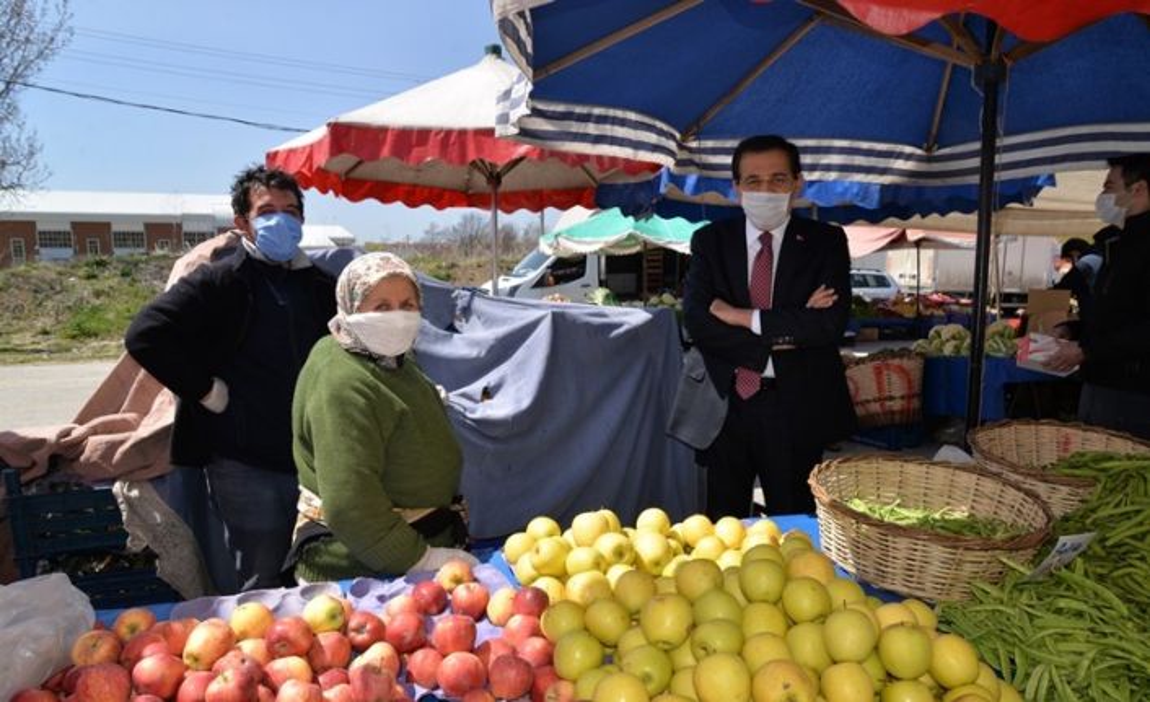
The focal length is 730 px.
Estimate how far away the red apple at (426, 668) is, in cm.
158.3
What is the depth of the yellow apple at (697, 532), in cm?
226.4
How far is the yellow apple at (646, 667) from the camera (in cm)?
149.9
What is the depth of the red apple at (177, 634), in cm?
162.2
